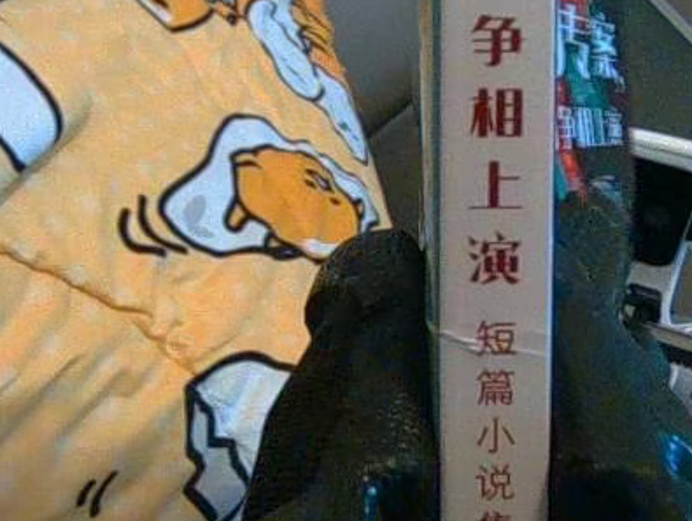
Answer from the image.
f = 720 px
Question: I want to know how far the surface at column 81, row 9 is from the camera.
Answer: 0.483 m

Question: Depth estimate for the surface at column 198, row 409, please.
Answer: 0.412 m

Question: What's the z-distance of the surface at column 554, row 455 from the camera?
Answer: 0.062 m

